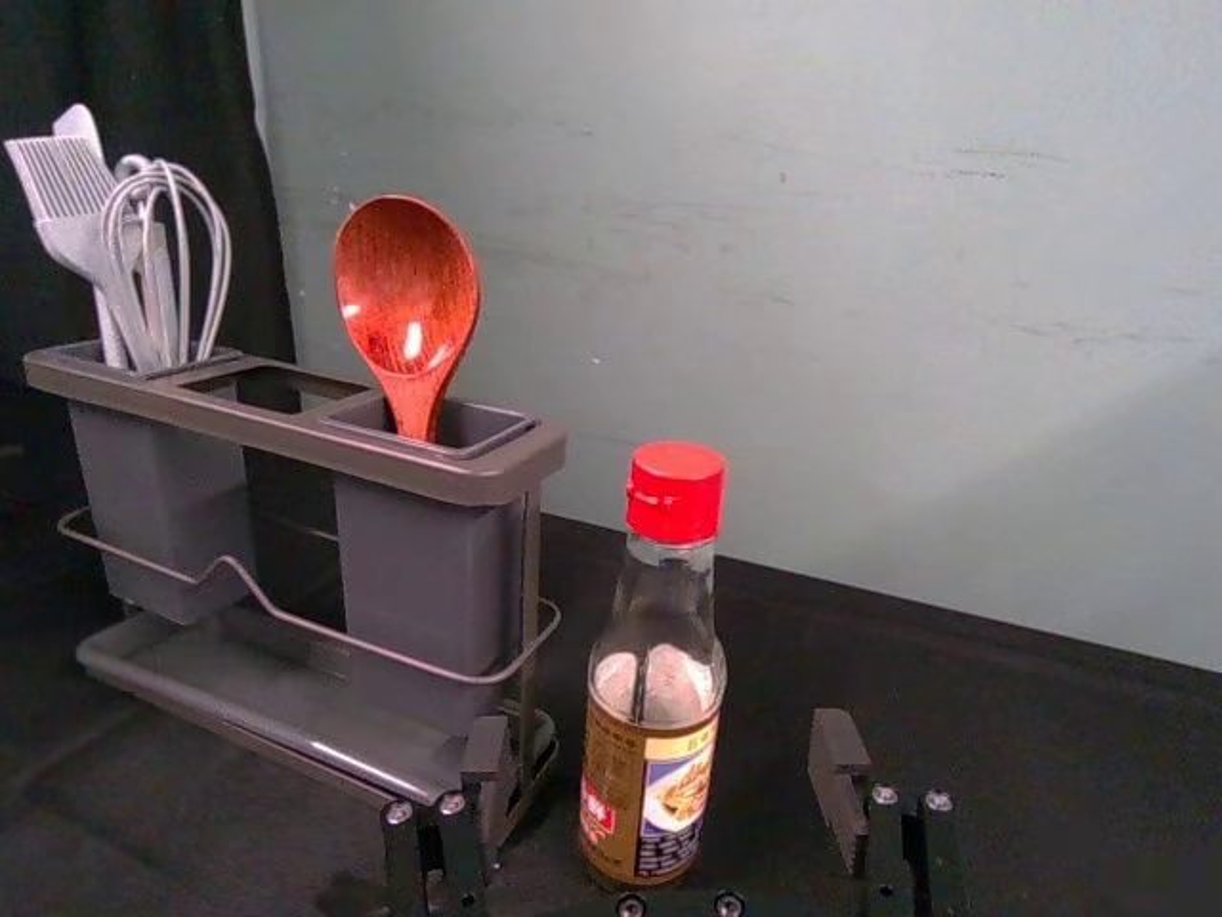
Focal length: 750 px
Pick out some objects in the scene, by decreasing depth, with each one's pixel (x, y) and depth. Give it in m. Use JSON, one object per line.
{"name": "white whisk", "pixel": [159, 314], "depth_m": 0.328}
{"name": "white pastry brush", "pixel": [65, 184], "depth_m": 0.299}
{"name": "red wooden spoon", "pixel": [407, 277], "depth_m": 0.294}
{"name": "gray utensil holder", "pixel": [440, 558], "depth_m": 0.262}
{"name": "glass bottle with red cap", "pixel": [657, 684], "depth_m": 0.240}

